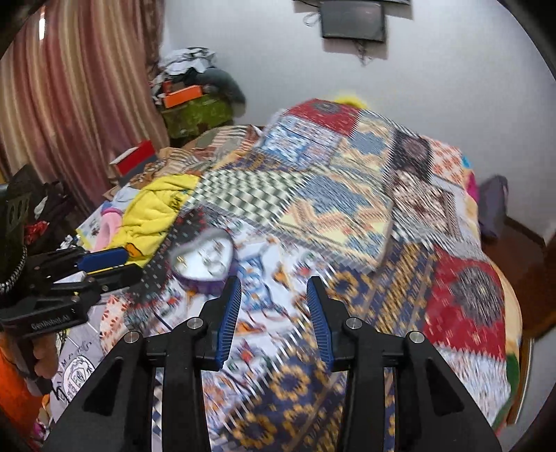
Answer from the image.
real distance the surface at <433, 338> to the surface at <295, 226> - 9.9 in.
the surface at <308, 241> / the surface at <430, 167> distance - 20.5 in.
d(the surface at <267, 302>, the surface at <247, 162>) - 16.9 in.
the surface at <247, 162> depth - 22.8 in.
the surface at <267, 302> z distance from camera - 10.1 in.
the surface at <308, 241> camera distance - 11.9 in.
